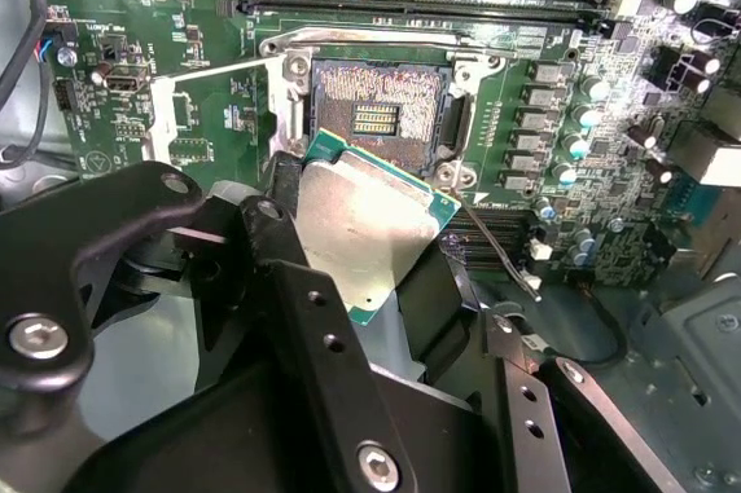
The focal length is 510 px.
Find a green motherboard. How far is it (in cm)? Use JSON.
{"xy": [526, 74], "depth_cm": 21.8}
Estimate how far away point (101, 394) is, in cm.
21.1
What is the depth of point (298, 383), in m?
0.072
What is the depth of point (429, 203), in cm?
13.5
